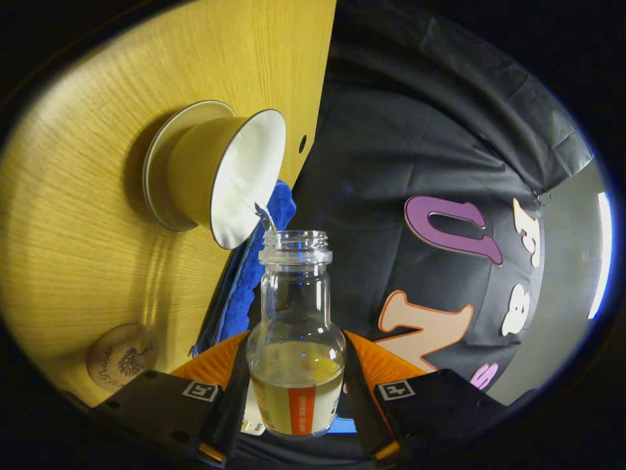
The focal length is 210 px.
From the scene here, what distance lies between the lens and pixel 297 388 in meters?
0.085

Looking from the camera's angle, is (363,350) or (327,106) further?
(327,106)

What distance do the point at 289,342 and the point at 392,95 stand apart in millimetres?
963

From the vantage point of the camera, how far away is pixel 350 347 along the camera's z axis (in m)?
0.113

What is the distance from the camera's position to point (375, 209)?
58.9cm

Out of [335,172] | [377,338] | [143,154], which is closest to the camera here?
[143,154]

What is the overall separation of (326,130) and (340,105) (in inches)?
5.82

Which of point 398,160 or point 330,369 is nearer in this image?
point 330,369

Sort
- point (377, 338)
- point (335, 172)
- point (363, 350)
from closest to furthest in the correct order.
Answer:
1. point (363, 350)
2. point (377, 338)
3. point (335, 172)

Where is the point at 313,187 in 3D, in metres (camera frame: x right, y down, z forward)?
(0.002, -0.162, 0.607)

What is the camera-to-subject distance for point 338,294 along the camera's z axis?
560 mm

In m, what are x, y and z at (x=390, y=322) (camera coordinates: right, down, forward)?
(0.224, 0.280, 0.518)

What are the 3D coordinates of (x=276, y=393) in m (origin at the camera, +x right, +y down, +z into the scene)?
(-0.019, 0.101, 0.084)

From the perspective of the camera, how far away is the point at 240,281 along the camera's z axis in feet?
0.761

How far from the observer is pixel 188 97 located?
8.4 centimetres

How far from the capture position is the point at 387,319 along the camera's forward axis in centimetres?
52.2

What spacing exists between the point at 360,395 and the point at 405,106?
0.962 meters

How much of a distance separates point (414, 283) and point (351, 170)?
443mm

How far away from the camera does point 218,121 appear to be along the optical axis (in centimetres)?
8.1

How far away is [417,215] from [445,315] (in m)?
0.373

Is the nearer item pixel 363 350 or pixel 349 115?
pixel 363 350

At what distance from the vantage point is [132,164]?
0.070m

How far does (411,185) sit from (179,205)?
2.464 ft
